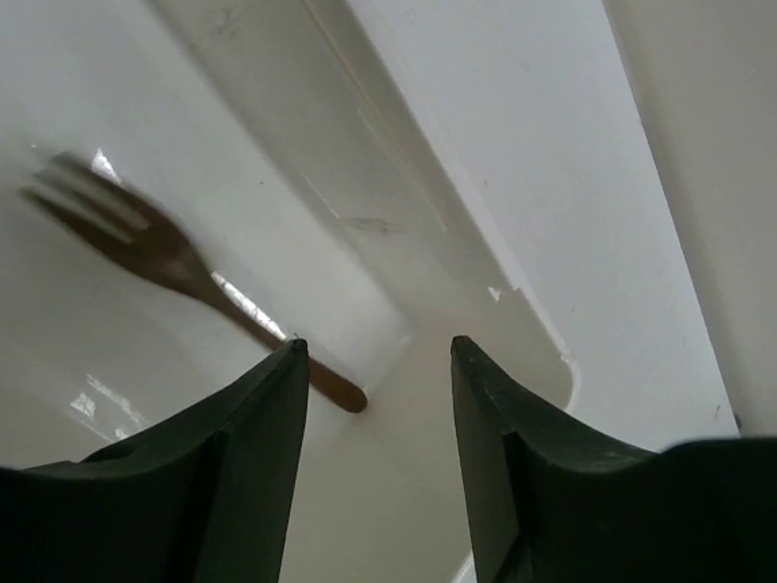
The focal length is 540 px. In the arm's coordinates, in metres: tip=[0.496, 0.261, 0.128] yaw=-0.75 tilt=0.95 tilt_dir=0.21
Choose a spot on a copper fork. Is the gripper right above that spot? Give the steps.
Copper fork: pixel (165, 256)
Where the gripper would land: (250, 304)
Offset right in the image ≈ -0.031 m
Offset up in the image ≈ 0.022 m
Image right, in the arm's axes = (cos(yaw), sin(yaw)) = (cos(-0.75), sin(-0.75)) = (0.732, -0.682)
Image up, in the arm's axes = (-sin(yaw), cos(yaw)) = (0.682, 0.732)
Move = offset right × image right + offset up × image up = -0.031 × (0.732, -0.682) + 0.022 × (0.682, 0.732) = (-0.008, 0.037) m
Target = tip + move = (0.496, 0.261) + (-0.008, 0.037) = (0.488, 0.298) m
Distance to move = √((-0.008)² + 0.037²) = 0.038 m
Lined up (within 0.02 m)? 0.038 ≥ 0.02, so no
